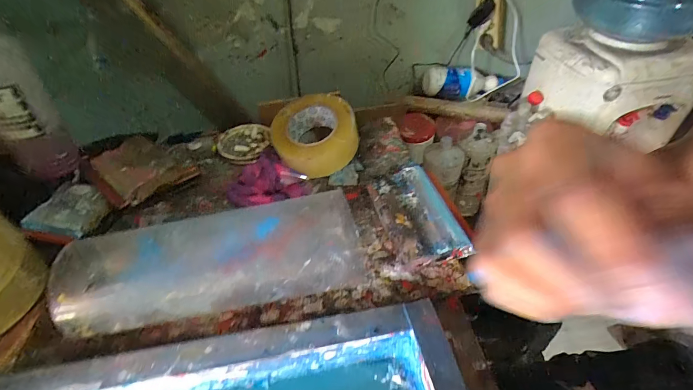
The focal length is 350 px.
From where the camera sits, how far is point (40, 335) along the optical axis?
380 mm

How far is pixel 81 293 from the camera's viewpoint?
12.90 inches

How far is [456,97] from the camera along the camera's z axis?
936mm

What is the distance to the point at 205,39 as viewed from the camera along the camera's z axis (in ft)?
2.518

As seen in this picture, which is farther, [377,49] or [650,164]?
[377,49]

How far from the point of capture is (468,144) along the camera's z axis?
0.728 metres

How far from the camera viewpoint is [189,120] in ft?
3.140

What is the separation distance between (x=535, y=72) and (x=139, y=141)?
85.9 centimetres

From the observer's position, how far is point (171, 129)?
97.8 cm

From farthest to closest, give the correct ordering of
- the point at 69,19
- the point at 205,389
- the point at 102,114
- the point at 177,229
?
the point at 102,114 > the point at 69,19 > the point at 177,229 > the point at 205,389

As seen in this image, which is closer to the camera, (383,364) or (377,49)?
(383,364)

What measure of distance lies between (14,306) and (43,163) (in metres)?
0.244

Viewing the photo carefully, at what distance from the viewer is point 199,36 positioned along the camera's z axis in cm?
75.7

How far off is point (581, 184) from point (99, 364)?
0.399m

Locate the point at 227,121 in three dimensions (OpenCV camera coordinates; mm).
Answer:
(-358, -223, 1064)

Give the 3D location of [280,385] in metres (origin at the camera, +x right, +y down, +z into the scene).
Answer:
(-0.065, 0.185, 0.344)

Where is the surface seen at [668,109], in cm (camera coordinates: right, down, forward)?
(66.4, -17.7, 72.7)

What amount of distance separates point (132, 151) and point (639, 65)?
89.7 centimetres

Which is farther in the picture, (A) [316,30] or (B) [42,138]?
(A) [316,30]

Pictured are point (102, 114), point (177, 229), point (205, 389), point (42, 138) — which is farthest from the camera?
point (102, 114)

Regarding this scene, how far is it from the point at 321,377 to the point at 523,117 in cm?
69.6

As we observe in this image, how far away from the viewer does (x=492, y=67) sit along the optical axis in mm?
945

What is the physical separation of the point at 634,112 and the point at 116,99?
118.5 cm
